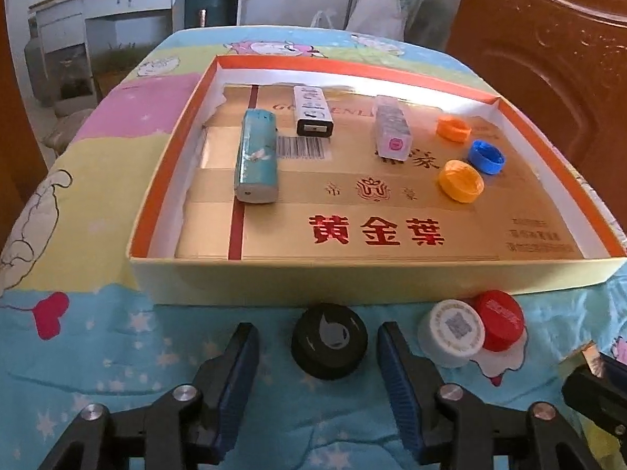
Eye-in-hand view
Prompt: Determine whether the black cap at [329, 336] is narrower than 70 mm.
Response: yep

Prompt: Which lies at a shorter distance from the camera: the black cap at [329, 336] or the orange-rimmed cardboard tray?
Response: black cap

Prompt: What's the camera depth reading for the blue cap at [484, 155] in mm? Number only.
Response: 233

